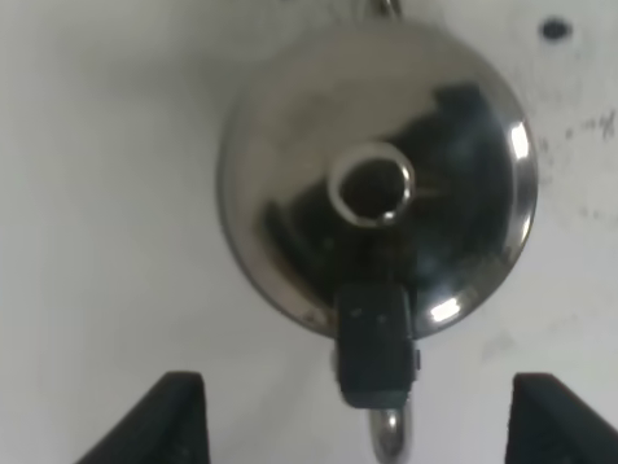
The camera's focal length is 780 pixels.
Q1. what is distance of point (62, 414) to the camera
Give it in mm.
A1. around 258 mm

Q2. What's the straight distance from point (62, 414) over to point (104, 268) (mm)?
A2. around 48 mm

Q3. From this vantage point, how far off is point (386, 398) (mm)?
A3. around 148 mm

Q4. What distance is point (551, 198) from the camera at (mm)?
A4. around 243 mm

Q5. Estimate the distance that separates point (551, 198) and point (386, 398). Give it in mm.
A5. around 120 mm

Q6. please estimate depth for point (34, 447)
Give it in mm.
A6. around 258 mm

